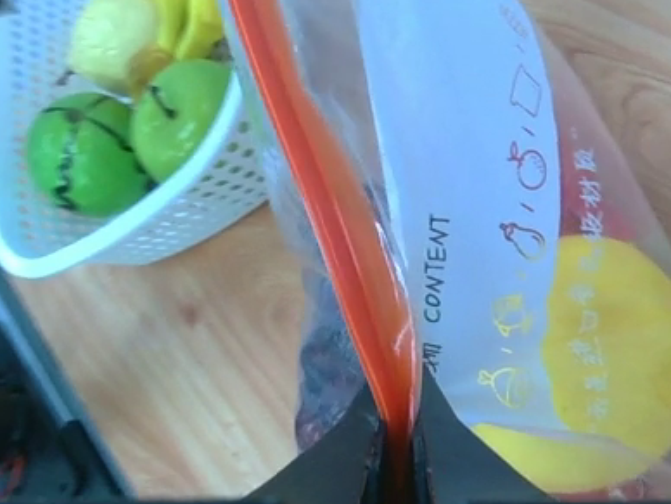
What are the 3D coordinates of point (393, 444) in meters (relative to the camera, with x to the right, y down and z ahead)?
(0.009, 0.029, 0.099)

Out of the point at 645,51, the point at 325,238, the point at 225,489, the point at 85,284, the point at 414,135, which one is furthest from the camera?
the point at 85,284

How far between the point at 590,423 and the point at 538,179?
2.57 inches

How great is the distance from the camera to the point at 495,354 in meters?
0.151

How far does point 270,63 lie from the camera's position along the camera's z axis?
109 millimetres

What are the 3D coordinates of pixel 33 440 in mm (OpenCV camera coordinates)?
(-222, 140, 512)

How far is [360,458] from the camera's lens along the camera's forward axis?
0.295ft

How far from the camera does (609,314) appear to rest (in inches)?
6.86

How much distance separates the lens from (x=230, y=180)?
1.253 ft

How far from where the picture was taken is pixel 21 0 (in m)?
0.557

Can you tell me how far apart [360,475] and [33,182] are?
0.441 meters

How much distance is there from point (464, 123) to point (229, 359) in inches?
12.15

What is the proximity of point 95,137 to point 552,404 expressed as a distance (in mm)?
364

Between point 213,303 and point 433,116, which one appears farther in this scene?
point 213,303

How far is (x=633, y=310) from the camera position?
0.590 feet

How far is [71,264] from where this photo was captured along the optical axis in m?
0.397

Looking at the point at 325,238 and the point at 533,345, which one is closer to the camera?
the point at 325,238

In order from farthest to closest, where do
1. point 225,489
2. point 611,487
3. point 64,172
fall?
1. point 64,172
2. point 225,489
3. point 611,487

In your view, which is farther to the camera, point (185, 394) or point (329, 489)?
point (185, 394)

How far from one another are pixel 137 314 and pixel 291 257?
0.466 feet

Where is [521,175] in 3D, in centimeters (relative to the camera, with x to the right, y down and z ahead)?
(4.4, -1.8, 15.5)

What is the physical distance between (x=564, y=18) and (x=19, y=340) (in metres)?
0.478

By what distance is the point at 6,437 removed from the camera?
0.508 meters
